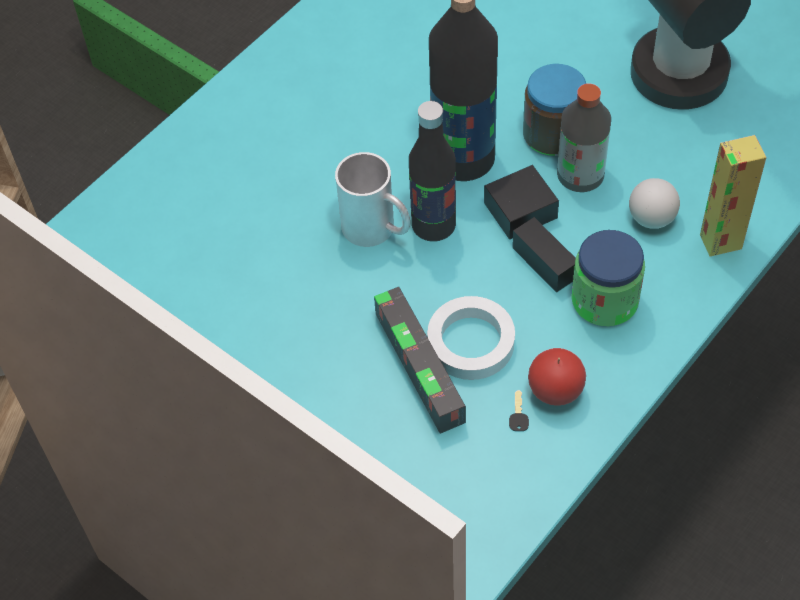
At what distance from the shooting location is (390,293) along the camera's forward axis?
187.5 centimetres

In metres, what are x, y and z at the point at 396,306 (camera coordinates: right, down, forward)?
(-0.004, 0.008, 1.864)

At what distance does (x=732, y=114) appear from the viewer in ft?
6.805

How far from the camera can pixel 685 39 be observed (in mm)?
1957

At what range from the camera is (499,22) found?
2190 mm

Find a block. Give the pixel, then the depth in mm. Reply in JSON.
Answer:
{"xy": [544, 254], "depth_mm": 1904}

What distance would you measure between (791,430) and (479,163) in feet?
3.583

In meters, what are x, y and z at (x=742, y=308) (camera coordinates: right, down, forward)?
(0.683, 0.017, 2.937)

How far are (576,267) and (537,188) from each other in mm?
169

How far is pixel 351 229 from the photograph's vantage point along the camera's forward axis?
1.948 meters

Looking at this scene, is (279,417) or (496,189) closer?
(279,417)

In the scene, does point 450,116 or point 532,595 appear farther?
point 532,595

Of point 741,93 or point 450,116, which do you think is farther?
point 741,93

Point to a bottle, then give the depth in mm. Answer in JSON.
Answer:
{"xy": [432, 177], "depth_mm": 1857}

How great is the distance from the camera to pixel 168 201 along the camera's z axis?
202.6 centimetres

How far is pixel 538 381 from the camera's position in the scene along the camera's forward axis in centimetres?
178.6

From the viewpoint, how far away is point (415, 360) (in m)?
1.818

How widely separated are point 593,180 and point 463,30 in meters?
0.308

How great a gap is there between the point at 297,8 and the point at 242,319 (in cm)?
56.0
